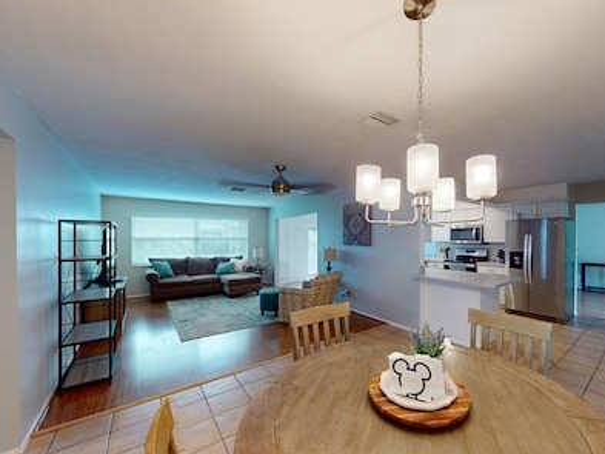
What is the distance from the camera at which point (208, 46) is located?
1574 mm

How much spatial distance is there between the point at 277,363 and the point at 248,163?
2276mm

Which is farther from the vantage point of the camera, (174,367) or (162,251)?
(162,251)

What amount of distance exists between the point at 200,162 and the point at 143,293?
4.95 meters

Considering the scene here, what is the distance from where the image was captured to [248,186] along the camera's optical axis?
5.23 meters

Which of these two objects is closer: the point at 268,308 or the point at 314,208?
the point at 268,308

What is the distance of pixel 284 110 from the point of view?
86.5 inches

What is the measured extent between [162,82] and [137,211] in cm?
636

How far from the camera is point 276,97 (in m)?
2.03

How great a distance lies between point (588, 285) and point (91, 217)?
33.3ft

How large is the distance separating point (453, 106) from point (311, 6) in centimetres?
119

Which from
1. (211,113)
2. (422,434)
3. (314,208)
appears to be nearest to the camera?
(422,434)

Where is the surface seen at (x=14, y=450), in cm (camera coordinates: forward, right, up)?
(216, -170, -138)

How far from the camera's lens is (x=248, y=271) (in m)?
7.62

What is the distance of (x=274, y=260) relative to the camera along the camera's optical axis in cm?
830

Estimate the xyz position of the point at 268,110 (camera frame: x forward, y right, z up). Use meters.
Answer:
(2.21, -0.18, 0.80)

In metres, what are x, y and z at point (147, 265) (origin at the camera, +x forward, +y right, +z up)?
(7.59, -3.31, -0.91)

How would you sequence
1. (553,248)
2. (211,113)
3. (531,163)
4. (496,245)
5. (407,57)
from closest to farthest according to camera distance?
(407,57) < (211,113) < (531,163) < (553,248) < (496,245)

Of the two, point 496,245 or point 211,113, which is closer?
point 211,113

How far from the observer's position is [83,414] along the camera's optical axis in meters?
2.55

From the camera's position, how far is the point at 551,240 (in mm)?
4035

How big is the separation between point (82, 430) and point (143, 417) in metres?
0.35

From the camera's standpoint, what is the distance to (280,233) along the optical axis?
825 centimetres
